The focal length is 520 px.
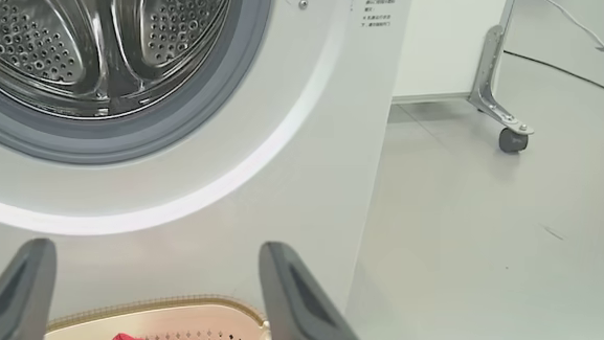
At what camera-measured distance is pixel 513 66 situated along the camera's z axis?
1.75 meters

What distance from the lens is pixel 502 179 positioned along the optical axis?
115.5 cm

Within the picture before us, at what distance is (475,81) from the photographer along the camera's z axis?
52.75 inches

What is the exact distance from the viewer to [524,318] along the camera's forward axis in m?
0.81

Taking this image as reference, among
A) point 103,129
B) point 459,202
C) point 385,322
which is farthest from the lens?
point 459,202

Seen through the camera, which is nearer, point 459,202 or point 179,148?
point 179,148

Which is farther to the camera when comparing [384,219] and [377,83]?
[384,219]

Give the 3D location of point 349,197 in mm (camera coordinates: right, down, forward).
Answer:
(48, 31, 601)

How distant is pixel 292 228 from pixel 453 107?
0.97 meters

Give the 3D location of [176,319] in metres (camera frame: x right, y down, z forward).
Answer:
(-0.136, 0.167, 0.556)

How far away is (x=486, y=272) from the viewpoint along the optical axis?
89.5cm

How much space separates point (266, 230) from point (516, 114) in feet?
3.41

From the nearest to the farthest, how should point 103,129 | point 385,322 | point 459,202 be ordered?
point 103,129
point 385,322
point 459,202

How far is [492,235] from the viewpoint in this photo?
98.4 cm

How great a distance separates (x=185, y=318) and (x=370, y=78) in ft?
1.04

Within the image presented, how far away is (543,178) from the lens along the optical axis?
1.17 metres

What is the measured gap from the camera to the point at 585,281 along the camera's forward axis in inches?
35.61

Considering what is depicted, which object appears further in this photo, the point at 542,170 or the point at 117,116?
the point at 542,170

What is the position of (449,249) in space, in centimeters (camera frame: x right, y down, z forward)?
(23.1, 13.1, 93.1)

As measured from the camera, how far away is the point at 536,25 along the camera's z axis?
2184mm

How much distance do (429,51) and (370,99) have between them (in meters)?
0.77

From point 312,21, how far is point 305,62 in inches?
1.54

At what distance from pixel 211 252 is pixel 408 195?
0.57m
